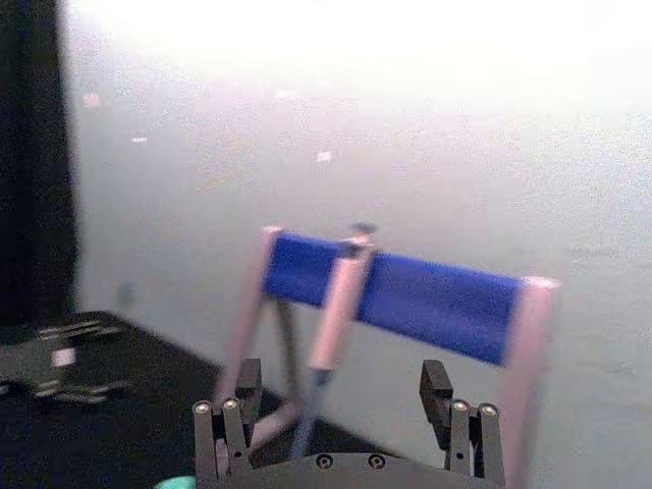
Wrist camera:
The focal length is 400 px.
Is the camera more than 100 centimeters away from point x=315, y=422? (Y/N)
N

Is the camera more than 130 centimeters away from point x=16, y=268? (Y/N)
N

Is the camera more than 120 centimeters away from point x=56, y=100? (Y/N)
N

